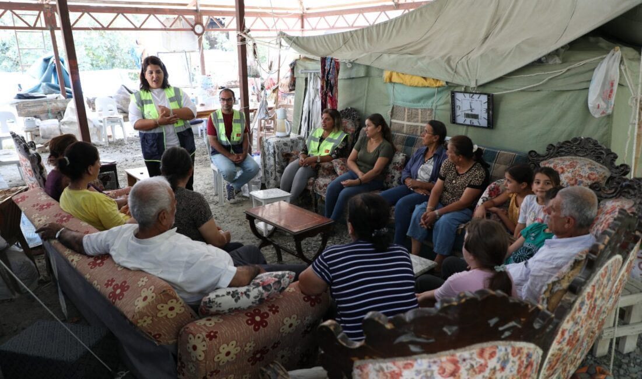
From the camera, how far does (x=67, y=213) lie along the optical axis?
2346mm

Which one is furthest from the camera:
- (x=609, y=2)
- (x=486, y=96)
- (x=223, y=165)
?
(x=223, y=165)

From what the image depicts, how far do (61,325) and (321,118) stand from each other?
126 inches

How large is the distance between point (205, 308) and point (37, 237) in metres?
3.00

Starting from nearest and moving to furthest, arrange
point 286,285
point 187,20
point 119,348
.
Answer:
point 286,285, point 119,348, point 187,20

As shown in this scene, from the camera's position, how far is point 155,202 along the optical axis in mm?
1722

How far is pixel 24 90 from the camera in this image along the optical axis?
31.4ft

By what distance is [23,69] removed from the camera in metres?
10.8

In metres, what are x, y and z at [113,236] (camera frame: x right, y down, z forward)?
(-0.91, 0.21, 1.87)

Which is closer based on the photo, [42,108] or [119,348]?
[119,348]

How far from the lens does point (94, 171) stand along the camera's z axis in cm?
246

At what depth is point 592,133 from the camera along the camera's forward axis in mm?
3039

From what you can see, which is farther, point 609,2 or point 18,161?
point 18,161

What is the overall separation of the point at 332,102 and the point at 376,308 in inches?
149

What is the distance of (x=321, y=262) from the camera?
1.66 m

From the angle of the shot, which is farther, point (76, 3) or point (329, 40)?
point (76, 3)

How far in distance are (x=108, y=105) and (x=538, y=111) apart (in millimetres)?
7792

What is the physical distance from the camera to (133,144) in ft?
25.9

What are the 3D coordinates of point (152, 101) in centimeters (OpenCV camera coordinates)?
(-154, -81, 390)

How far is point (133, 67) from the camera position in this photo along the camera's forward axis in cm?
1442

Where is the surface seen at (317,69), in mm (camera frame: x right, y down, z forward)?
(-39, -1476, 5242)

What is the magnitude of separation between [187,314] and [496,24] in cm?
356

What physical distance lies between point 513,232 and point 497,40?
5.50 ft
